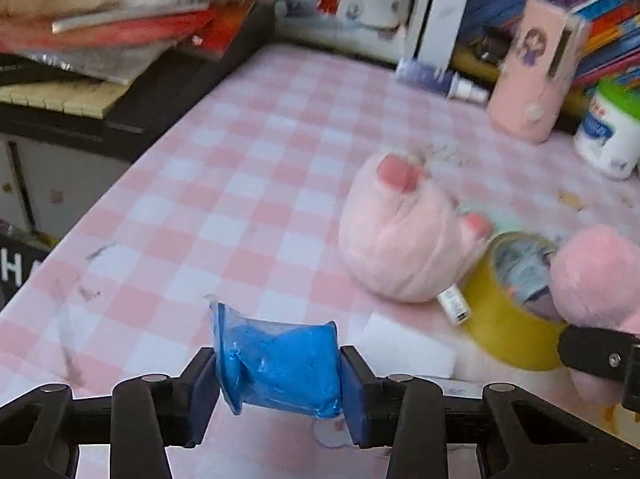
> What's the pink plush toy near (405,241)'s width?
1) 3.2 in
2) 1.9 in
3) 5.3 in
1
> Can you tell me whether the pink plush paw near (395,171) or the white jar near (617,129) is closer to the camera?
1) the white jar
2) the pink plush paw
2
